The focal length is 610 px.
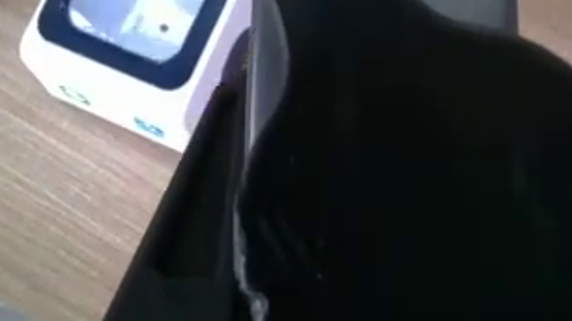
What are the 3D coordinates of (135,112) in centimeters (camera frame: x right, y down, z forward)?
(-7.3, -2.4, 30.0)

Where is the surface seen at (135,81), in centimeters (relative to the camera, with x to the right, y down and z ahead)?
(-6.9, -3.7, 28.1)

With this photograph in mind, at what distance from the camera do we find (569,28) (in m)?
0.339

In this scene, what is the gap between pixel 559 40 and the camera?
0.338m

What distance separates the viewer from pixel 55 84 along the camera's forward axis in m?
0.317

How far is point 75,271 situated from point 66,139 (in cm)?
7.3

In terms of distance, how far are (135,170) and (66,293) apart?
0.071m

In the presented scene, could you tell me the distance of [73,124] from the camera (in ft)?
1.118

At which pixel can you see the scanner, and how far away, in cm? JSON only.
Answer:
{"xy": [143, 10], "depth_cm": 28.8}

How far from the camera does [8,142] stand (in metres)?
0.340

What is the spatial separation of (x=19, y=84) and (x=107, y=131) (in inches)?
2.39

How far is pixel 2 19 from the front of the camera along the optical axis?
1.177 feet

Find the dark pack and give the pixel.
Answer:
[430, 198]

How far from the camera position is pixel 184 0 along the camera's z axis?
28.6 cm

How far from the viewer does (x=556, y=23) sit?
0.340 m
